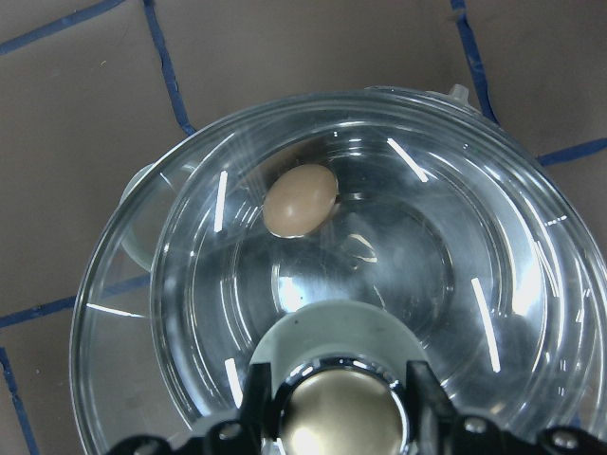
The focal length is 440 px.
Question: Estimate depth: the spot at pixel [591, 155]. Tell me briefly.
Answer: The depth of the spot at pixel [591, 155] is 33.6 cm.

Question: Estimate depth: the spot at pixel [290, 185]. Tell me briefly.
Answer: The depth of the spot at pixel [290, 185] is 25.9 cm.

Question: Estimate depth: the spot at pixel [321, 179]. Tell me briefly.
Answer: The depth of the spot at pixel [321, 179] is 26.5 cm.

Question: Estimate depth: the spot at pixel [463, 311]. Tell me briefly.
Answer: The depth of the spot at pixel [463, 311] is 28.6 cm.

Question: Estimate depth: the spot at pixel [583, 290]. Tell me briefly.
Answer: The depth of the spot at pixel [583, 290] is 19.3 cm.

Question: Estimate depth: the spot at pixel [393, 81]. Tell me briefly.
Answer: The depth of the spot at pixel [393, 81] is 35.2 cm.

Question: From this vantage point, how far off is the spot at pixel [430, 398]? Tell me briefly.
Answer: The distance between the lens and the spot at pixel [430, 398] is 12.8 cm.

